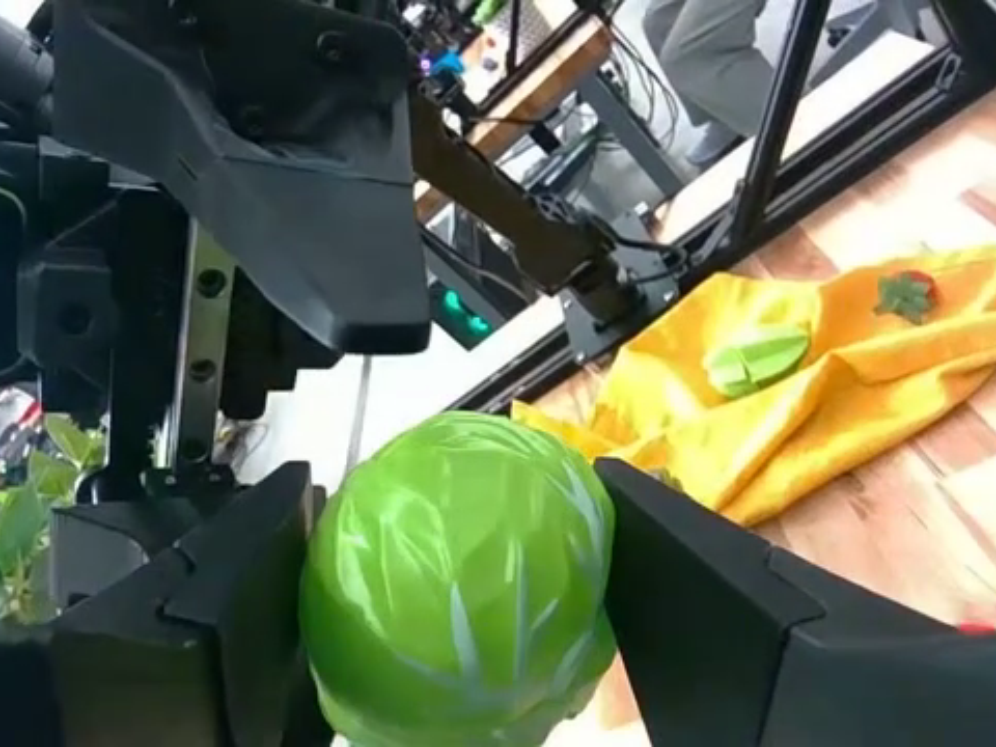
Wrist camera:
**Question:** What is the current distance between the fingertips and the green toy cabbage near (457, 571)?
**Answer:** approx 1.2 inches

